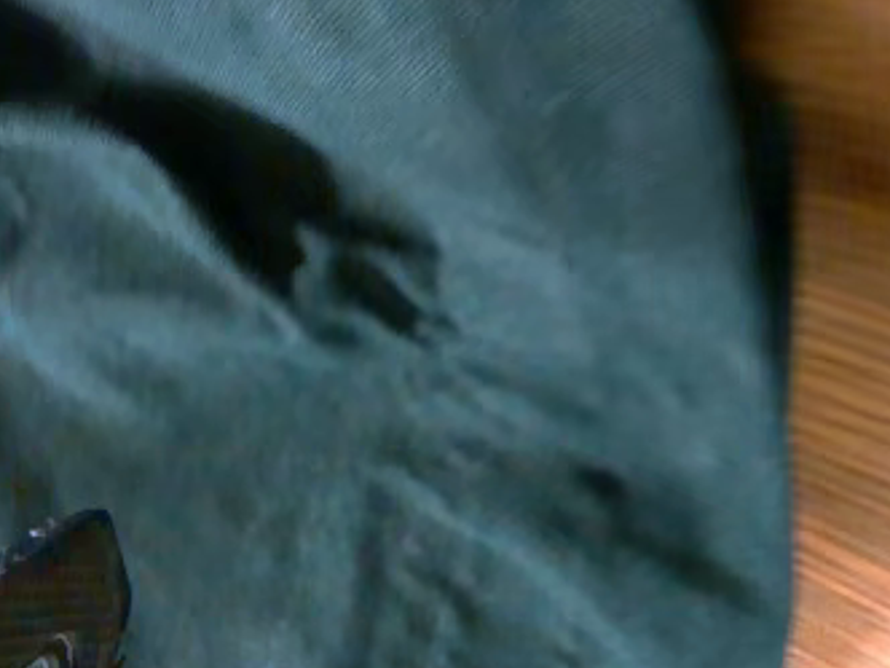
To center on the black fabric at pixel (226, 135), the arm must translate left.
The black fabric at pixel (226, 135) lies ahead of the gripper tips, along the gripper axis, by 1.9 inches.
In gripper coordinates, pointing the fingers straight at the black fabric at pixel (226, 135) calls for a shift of 1.9 inches left and 1.3 inches up.
